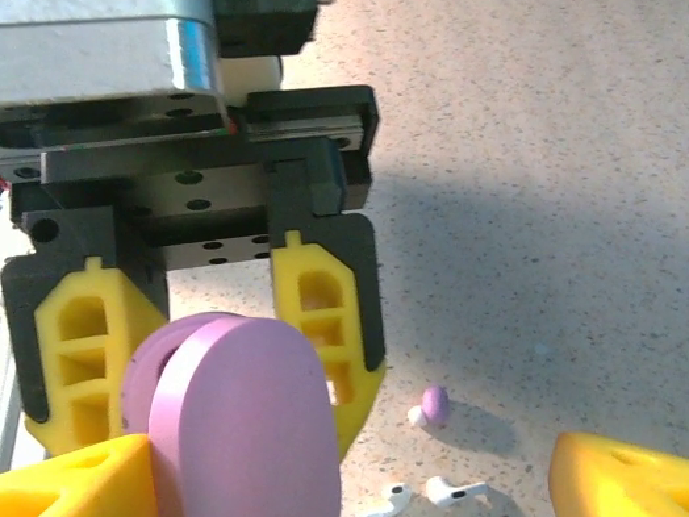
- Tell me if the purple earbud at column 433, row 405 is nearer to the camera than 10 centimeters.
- no
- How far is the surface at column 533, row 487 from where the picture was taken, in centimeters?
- 28 centimeters
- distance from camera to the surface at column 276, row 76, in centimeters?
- 13 centimeters
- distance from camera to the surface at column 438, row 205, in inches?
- 15 inches
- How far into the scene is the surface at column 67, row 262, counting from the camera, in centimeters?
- 12 centimeters
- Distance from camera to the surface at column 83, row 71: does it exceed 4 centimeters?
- yes
